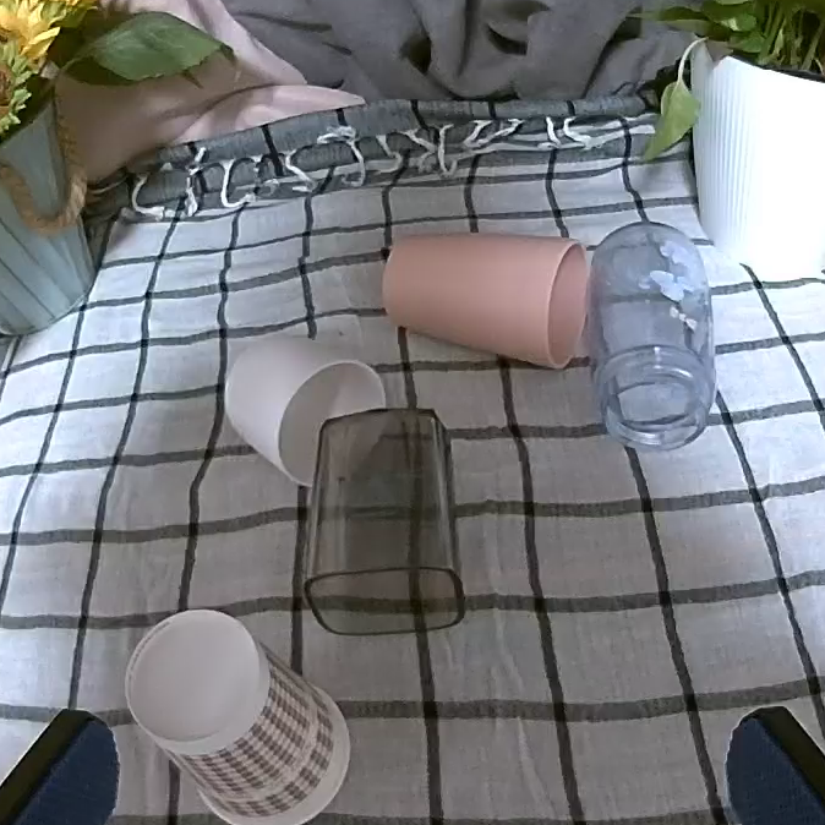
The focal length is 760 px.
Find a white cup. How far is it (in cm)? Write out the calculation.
Position in the image: (301, 400)
Edges: (248, 443), (338, 348)
Size in the image = √((338 - 248)² + (443 - 348)²) = 131 px
Actual size ≈ 6.6 cm
Distance from the camera = focal length · actual size / size in the image = 760 · 6.6 / 131 = 38.3 cm
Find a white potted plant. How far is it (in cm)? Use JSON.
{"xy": [791, 149], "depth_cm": 37.1}
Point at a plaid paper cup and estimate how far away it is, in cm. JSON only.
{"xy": [240, 721], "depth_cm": 23.9}
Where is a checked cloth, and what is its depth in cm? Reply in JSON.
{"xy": [534, 761], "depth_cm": 30.3}
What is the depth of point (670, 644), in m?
0.324
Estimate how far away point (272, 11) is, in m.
0.526
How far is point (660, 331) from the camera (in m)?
0.356
